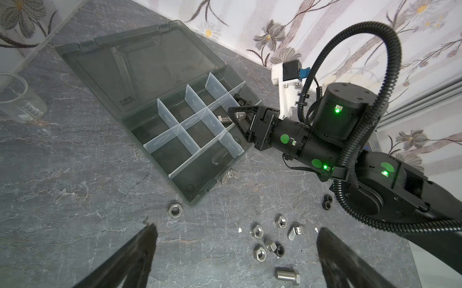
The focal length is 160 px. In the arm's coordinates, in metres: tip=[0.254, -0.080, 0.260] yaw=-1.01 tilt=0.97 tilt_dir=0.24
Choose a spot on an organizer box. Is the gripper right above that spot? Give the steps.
Organizer box: pixel (150, 65)
Spot straight below the gripper: (178, 226)
Gap right in the picture ≈ -0.115 m
Gap up in the picture ≈ 0.336 m
Picture right, in the arm's axes = (cos(yaw), sin(yaw)) = (cos(-1.01), sin(-1.01)) = (0.532, -0.847)
Picture up, in the arm's axes = (-sin(yaw), cos(yaw)) = (0.847, 0.532)
Move = gap right × picture right + gap up × picture up = -0.115 × (0.532, -0.847) + 0.336 × (0.847, 0.532) = (0.223, 0.276) m
New position = tip + move = (0.254, -0.080) + (0.223, 0.276) = (0.477, 0.196) m
Length of the move = √(0.223² + 0.276²) = 0.355 m
Lined up (within 0.02 m)? 0.355 ≥ 0.02, so no
